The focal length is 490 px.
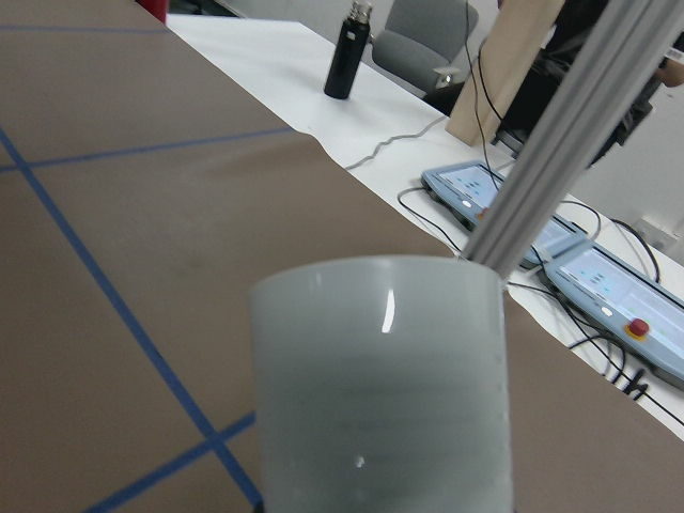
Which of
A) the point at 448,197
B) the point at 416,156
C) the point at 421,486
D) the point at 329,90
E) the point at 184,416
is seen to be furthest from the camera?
the point at 329,90

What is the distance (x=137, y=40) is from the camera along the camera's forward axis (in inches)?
35.87

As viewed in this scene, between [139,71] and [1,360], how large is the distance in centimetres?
58.7

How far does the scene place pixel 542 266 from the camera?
856 millimetres

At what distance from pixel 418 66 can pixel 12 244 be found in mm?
2217

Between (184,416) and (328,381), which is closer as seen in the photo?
(328,381)

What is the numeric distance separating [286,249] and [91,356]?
0.240 meters

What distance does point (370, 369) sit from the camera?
0.374 feet

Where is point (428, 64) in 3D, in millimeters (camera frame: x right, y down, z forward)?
(404, -908, 2358)

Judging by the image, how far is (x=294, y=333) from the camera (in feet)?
0.400

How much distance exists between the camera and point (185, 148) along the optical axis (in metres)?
0.675

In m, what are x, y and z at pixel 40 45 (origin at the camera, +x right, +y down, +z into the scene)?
(-0.483, -0.333, 0.783)

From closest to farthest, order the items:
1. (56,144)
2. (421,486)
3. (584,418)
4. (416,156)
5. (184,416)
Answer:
(421,486) < (184,416) < (584,418) < (56,144) < (416,156)

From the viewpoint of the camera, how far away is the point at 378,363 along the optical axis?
4.48 inches

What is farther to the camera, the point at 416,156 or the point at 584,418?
the point at 416,156

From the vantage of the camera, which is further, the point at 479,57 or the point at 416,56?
the point at 416,56

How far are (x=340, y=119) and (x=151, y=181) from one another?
648 millimetres

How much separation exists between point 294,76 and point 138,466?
112.0cm

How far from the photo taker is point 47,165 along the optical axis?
1.856ft

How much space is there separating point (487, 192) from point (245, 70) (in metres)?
0.663

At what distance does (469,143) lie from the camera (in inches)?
49.92

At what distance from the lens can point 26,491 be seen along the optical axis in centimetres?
31.5

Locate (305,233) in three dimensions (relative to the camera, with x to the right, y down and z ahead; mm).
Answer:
(-47, -26, 608)
